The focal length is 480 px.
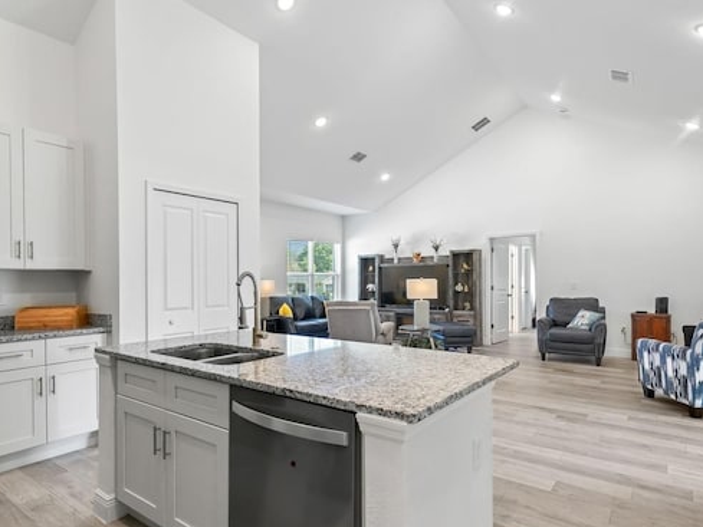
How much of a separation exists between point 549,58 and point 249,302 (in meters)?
4.09

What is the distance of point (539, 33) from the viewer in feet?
15.1

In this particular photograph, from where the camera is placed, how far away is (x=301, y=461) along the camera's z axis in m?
1.59

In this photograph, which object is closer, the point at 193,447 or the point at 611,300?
the point at 193,447

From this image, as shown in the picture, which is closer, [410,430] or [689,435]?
[410,430]

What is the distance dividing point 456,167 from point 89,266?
6983 millimetres

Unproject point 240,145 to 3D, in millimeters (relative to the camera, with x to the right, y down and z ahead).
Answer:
(-1022, -1082, 4349)

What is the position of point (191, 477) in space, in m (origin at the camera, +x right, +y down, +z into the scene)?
(-0.68, 0.91, 1.99)

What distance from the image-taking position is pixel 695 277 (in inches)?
271

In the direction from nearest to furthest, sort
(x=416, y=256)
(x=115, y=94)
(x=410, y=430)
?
(x=410, y=430)
(x=115, y=94)
(x=416, y=256)

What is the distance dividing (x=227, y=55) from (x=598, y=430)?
14.6 ft

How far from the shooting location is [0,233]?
10.5 ft

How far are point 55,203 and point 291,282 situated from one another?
19.9 feet

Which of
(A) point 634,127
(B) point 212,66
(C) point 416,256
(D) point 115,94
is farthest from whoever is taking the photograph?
(C) point 416,256

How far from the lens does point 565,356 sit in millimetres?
7231

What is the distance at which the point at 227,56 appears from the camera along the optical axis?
4.24m

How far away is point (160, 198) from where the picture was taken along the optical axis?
3656mm

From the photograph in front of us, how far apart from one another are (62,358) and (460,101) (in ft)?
20.4

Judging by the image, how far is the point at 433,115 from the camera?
24.2 feet

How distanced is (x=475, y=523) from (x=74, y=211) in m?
3.44

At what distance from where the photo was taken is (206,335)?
2.96m

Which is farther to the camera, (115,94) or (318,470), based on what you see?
(115,94)

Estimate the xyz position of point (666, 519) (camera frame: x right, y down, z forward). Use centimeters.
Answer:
(161, 131, 252)
